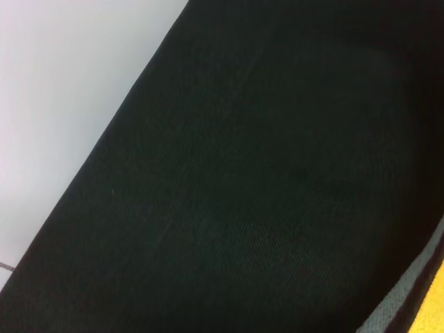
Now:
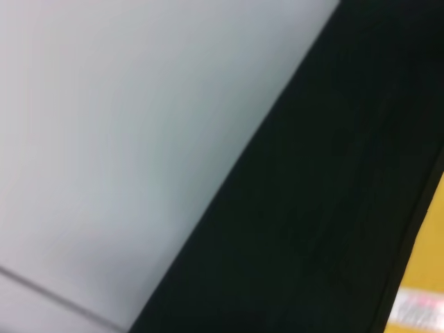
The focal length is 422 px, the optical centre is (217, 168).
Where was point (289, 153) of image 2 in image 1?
[178, 91]
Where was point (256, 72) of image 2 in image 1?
[146, 10]
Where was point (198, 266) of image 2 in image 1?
[86, 205]
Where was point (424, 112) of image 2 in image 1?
[300, 47]
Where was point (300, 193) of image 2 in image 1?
[188, 128]
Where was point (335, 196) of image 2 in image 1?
[219, 129]
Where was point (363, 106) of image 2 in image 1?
[247, 43]
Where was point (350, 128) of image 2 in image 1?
[235, 64]
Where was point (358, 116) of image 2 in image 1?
[242, 53]
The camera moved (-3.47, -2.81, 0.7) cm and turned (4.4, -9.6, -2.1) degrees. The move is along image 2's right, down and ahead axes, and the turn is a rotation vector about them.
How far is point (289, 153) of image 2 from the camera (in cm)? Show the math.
Match in image 1: (178, 91)
Lens distortion: small
Corrected for the turn = (178, 91) rotated by (-4.4, 9.6, 2.1) degrees = (251, 124)
Parallax in x = 251 - 289 = -38 px
Pixels from centre = 251 - 217 = 34 px
Depth = (focal length * move right - pixels from centre * move ahead) / parallax = (422 * (-3.47) - 34 * 0.7) / (-38) = (-1464.34 - 23.8) / (-38) = -1488.14 / (-38) = 39.2 cm
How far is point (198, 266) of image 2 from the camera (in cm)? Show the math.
Match in image 1: (86, 205)
Lens distortion: small
Corrected for the turn = (86, 205) rotated by (-4.4, 9.6, 2.1) degrees = (158, 233)
Parallax in x = 158 - 198 = -40 px
Pixels from centre = 158 - 217 = -59 px
Depth = (focal length * move right - pixels from centre * move ahead) / parallax = (422 * (-3.47) - (-59) * 0.7) / (-40) = (-1464.34 - (-41.3)) / (-40) = -1423.04 / (-40) = 35.6 cm
